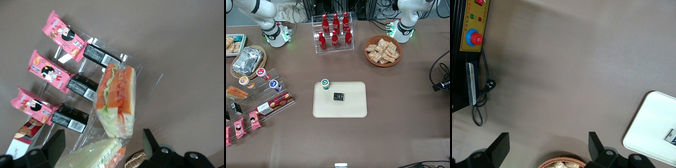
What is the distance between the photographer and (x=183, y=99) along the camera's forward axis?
0.44 m

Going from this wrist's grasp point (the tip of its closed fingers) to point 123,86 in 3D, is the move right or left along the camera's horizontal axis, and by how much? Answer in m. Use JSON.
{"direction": "right", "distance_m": 0.024}

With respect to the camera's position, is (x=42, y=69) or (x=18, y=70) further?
(x=18, y=70)

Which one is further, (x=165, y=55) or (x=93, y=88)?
(x=165, y=55)

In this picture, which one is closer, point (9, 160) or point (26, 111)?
point (9, 160)

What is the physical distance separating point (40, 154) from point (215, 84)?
1.668ft

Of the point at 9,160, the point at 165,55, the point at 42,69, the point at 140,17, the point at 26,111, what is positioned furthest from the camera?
the point at 165,55

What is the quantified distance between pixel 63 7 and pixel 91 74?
20.1 centimetres

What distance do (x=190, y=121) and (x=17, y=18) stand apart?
2.021 feet

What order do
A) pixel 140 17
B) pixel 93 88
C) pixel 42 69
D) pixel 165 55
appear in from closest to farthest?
pixel 93 88 → pixel 42 69 → pixel 140 17 → pixel 165 55

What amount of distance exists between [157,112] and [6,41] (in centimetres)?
50.4

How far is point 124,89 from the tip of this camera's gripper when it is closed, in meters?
0.06

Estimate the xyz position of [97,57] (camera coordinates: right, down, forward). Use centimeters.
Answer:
(-3.1, -5.0, 25.7)

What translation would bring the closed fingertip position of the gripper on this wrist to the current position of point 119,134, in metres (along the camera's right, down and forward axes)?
(0.018, 0.018, 0.036)

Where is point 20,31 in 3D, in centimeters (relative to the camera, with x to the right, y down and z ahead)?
(-26.2, -14.9, 37.7)

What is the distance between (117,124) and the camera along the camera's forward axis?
0.567 ft

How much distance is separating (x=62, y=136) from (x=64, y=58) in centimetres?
30.4

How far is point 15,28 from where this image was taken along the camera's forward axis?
0.38m

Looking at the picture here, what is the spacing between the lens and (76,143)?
1.481 ft

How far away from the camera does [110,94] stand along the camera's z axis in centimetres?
17.6

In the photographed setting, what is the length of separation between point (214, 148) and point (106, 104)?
527mm

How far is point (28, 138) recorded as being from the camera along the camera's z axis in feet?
1.07

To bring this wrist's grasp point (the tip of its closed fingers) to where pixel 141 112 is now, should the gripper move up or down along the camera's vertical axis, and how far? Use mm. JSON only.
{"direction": "down", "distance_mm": 38}

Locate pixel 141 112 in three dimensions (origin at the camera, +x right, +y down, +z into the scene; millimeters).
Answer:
(92, 93, 441)

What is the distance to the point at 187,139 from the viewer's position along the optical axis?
467 millimetres

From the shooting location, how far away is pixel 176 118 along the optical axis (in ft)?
1.47

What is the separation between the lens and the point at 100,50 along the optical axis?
25.6 centimetres
